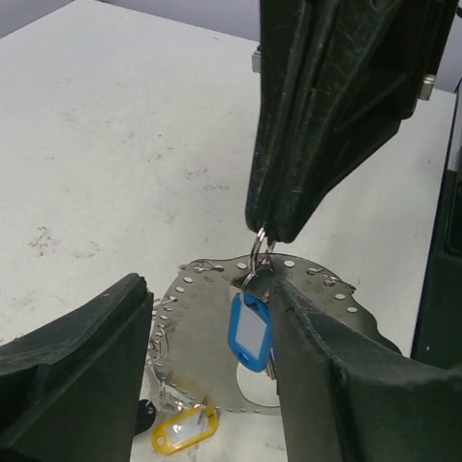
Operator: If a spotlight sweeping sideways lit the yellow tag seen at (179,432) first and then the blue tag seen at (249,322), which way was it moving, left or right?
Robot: right
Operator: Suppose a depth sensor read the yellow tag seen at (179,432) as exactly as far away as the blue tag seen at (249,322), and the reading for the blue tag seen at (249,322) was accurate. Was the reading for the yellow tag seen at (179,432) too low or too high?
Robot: too low
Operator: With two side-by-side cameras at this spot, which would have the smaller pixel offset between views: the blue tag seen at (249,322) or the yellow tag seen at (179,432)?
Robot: the yellow tag
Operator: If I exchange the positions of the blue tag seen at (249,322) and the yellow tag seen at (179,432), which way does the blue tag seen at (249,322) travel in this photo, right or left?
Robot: left
